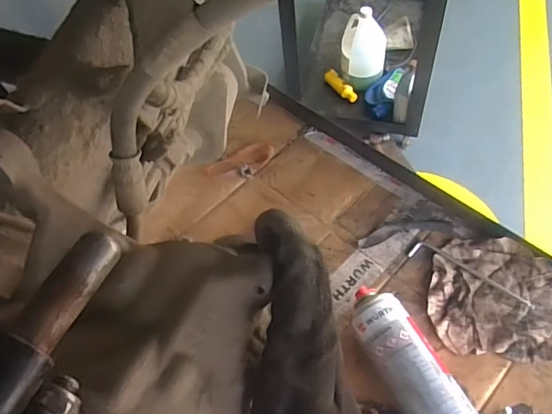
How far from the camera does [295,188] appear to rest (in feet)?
2.491

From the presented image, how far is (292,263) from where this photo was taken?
0.171m

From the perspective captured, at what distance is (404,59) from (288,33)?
1.969 ft

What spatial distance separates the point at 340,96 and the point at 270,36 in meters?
0.450

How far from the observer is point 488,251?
65.5 centimetres

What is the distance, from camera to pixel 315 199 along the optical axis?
2.439ft

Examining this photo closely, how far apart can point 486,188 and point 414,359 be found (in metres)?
1.304

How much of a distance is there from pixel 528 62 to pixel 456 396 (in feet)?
5.706

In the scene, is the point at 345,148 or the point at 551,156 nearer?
the point at 345,148

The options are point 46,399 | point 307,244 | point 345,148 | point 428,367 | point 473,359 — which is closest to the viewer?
point 46,399

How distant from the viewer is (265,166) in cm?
78.9

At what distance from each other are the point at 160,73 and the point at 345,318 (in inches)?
20.04

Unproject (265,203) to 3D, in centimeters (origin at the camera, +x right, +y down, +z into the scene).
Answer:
(-1.5, -0.5, 74.2)

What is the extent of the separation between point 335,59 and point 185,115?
5.628 ft

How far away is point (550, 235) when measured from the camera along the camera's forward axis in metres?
1.544

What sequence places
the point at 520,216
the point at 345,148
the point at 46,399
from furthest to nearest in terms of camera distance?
the point at 520,216 → the point at 345,148 → the point at 46,399

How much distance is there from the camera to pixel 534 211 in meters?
1.649

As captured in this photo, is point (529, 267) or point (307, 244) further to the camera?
point (529, 267)

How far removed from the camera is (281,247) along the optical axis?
0.569 feet

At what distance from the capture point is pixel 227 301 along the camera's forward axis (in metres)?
0.181

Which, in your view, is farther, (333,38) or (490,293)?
(333,38)

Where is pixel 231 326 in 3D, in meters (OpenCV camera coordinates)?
(-0.016, 0.042, 0.182)

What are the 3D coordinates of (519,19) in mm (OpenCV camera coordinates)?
(981, -753, 1999)
